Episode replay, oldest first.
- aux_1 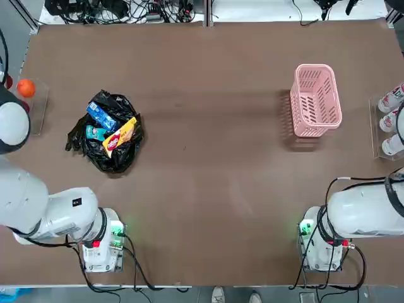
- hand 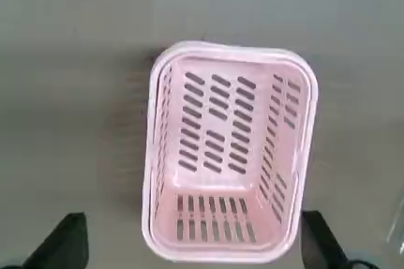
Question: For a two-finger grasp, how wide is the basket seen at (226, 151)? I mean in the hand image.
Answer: Around 0.198 m, I'd say.

